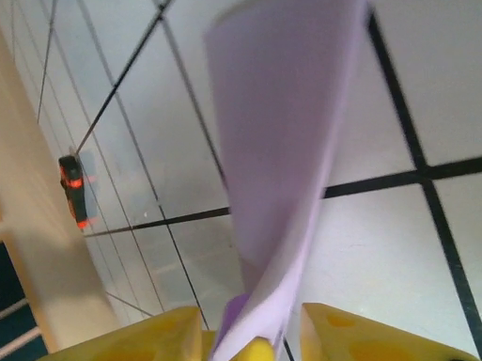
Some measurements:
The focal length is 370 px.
**Lateral offset direction of the paper at pixel <284, 155> relative to the TCP: left or right? Tell me briefly.**
Right, no doubt.

**how far the cutter at pixel <73, 191> from gripper fingers
Roughly is fine. Tell me briefly.**
Something like 0.43 m.

**How far into the scene is the paper at pixel <284, 155>, counting from the camera? Roughly is fine. Tell me briefly.**
About 0.14 m from the camera.

